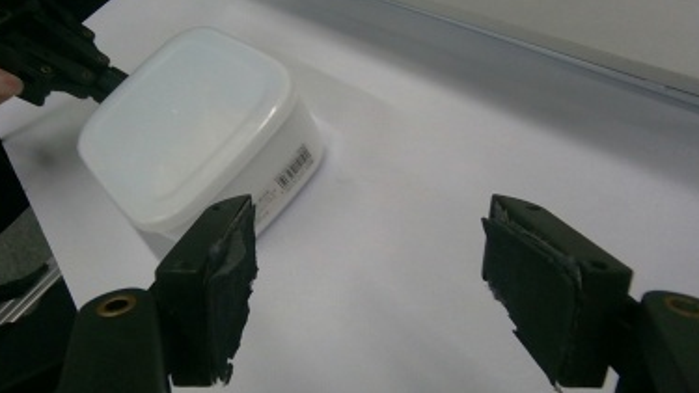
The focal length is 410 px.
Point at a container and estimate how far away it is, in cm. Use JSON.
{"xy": [202, 136], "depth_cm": 20.8}
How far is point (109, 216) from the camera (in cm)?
29.9
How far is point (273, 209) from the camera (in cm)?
23.7
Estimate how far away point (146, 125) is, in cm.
22.7
